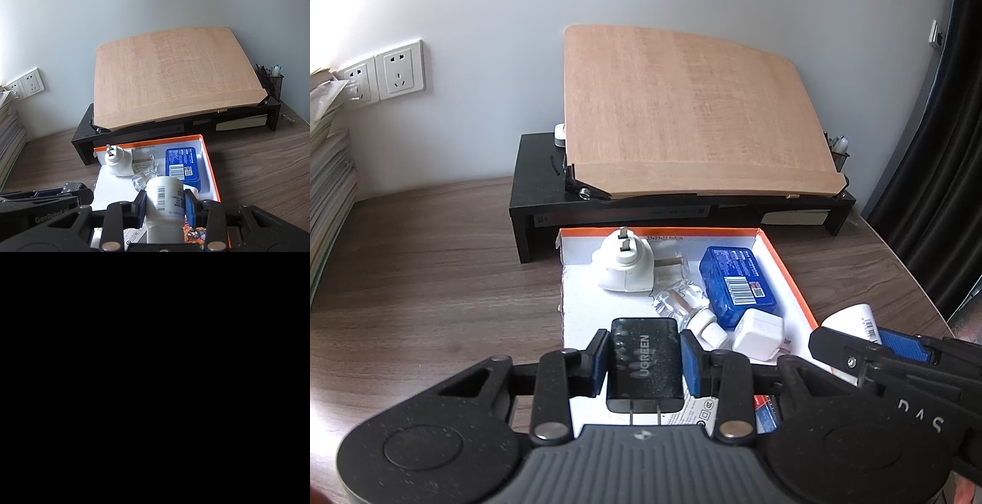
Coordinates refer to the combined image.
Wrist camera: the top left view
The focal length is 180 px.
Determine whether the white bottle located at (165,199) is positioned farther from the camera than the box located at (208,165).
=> no
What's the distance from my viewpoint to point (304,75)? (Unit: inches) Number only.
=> 20.5
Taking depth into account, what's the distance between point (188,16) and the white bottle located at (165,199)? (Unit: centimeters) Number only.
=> 49.2
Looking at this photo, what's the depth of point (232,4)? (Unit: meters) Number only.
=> 0.412
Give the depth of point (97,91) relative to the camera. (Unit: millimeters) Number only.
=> 403
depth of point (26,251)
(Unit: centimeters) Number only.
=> 4.0
